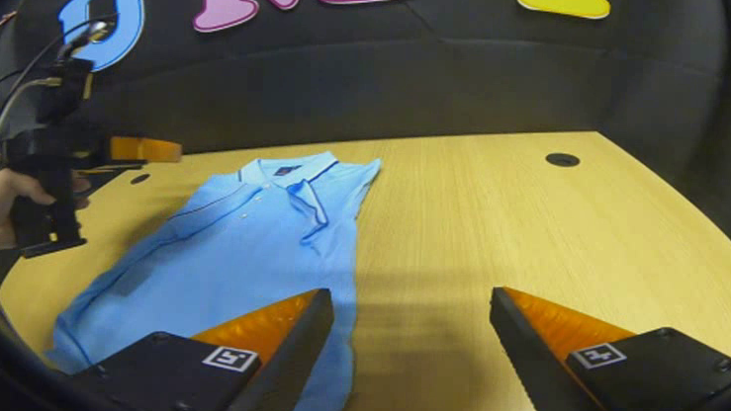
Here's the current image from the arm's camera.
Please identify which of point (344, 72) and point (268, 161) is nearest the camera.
Point (344, 72).
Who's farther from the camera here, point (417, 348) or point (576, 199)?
Point (576, 199).
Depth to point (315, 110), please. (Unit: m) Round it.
Roughly 0.55 m.
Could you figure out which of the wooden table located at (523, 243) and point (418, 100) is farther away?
Point (418, 100).
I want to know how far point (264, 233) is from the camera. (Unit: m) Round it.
Roughly 0.36 m.
